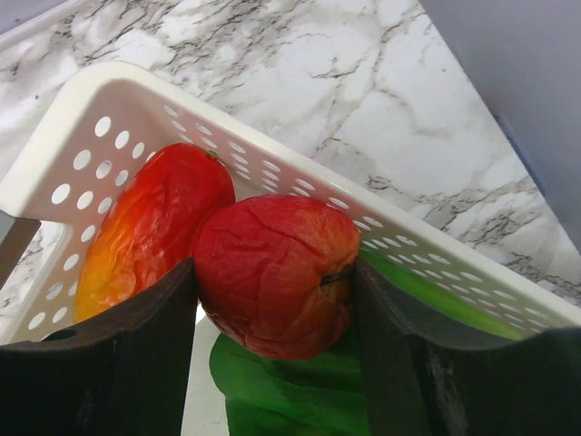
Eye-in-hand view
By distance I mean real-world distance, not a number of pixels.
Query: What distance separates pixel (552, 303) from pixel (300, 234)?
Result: ~9.1 cm
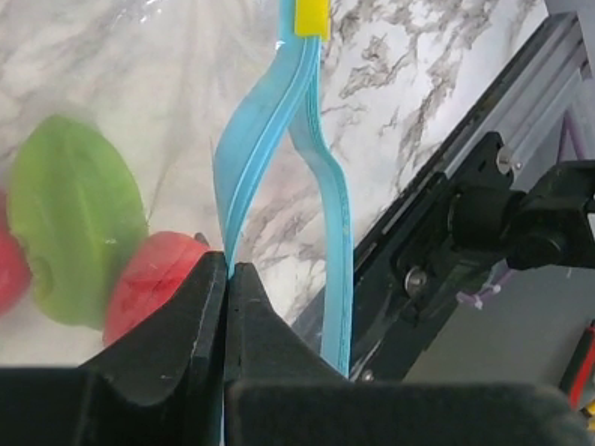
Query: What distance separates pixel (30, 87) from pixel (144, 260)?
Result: ~14.2 cm
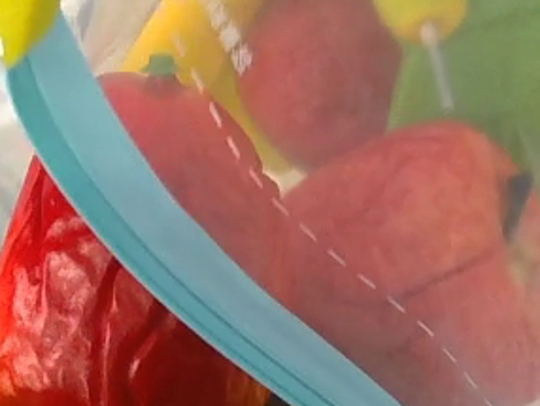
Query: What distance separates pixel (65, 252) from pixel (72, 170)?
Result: ~2.4 cm
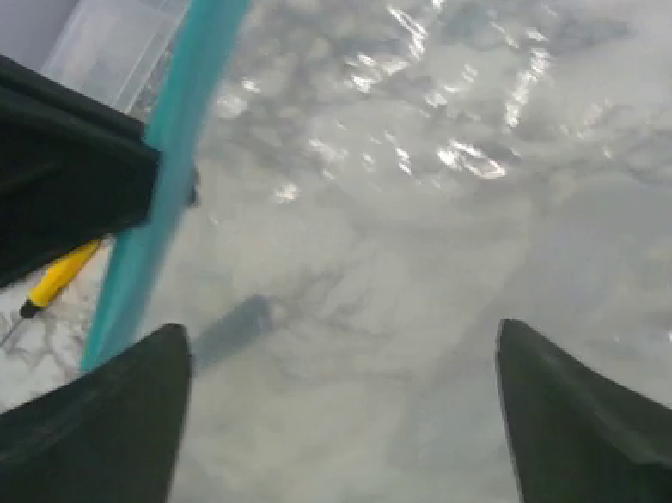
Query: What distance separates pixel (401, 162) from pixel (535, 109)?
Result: ~8.8 cm
